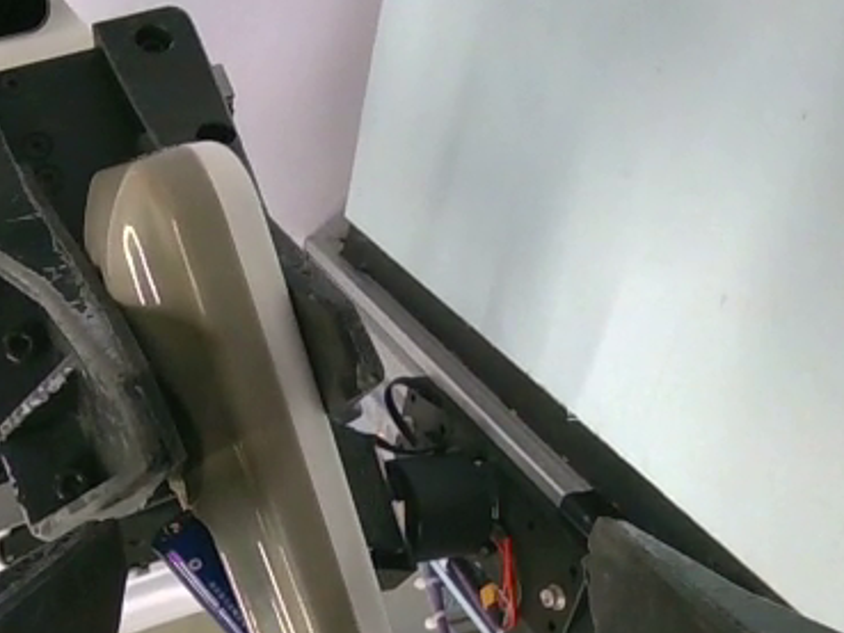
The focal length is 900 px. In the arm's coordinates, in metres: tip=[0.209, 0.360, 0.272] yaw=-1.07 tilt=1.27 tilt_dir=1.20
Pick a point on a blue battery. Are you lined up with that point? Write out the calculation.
Blue battery: pixel (186, 549)
Where the gripper would land, going straight down: (355, 531)
Gap right in the image ~ -0.014 m
Gap up in the image ~ -0.003 m
Image right, in the arm's axes = (cos(yaw), sin(yaw)) = (cos(-1.07), sin(-1.07)) = (0.480, -0.877)
Image up, in the arm's axes = (-sin(yaw), cos(yaw)) = (0.877, 0.480)
Move = gap right * image right + gap up * image up = -0.014 * (0.480, -0.877) + (-0.003) * (0.877, 0.480) = (-0.009, 0.011) m
Goal = tip + move = (0.209, 0.360) + (-0.009, 0.011) = (0.200, 0.371) m
Distance to move = sqrt((-0.009)**2 + 0.011**2) = 0.014 m
Lined up (within 0.02 m)? 0.014 < 0.02, so yes
